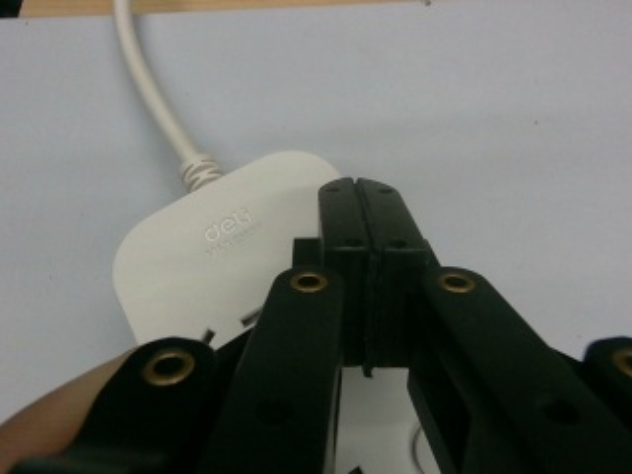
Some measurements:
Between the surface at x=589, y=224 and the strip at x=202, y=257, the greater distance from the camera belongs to the surface at x=589, y=224.
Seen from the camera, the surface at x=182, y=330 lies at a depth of 0.109 m.
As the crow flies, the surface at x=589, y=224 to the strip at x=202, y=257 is 0.135 m.
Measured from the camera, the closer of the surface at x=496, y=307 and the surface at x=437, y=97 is the surface at x=496, y=307.
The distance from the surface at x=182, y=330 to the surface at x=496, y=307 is 0.075 m.
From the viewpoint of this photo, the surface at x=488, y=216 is 0.155 m away.
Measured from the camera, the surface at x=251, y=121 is 0.173 m away.
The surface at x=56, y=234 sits 0.157 m from the camera.
